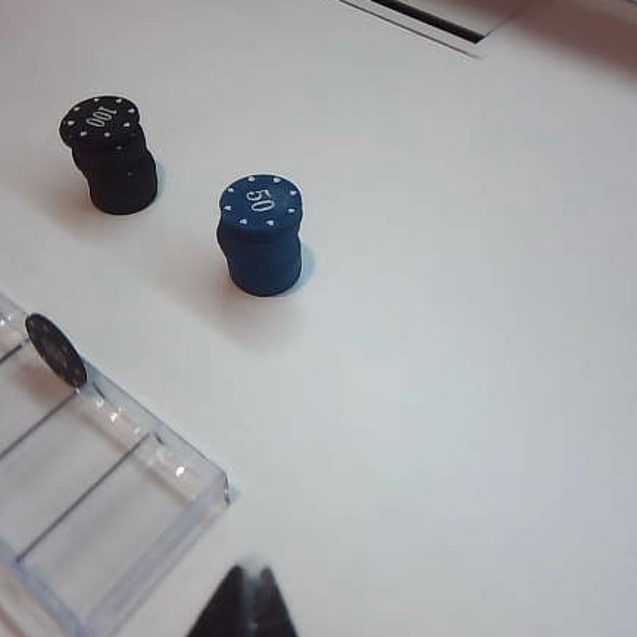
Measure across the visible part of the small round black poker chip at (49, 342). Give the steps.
Actual size ~ 3.9 cm
Opposite edges: (30, 315), (81, 385)
Size in the image = sqrt((81 - 30)**2 + (385 - 315)**2) = 87 px
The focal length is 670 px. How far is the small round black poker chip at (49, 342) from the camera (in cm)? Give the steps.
Depth = focal length * actual size / size in the image = 670 * 3.9 / 87 = 30.0 cm
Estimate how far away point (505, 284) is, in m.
0.354
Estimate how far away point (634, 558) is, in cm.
26.4
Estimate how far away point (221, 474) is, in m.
0.285
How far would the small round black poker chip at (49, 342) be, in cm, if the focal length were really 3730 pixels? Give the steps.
Depth = focal length * actual size / size in the image = 3730 * 3.9 / 87 = 167.2 cm
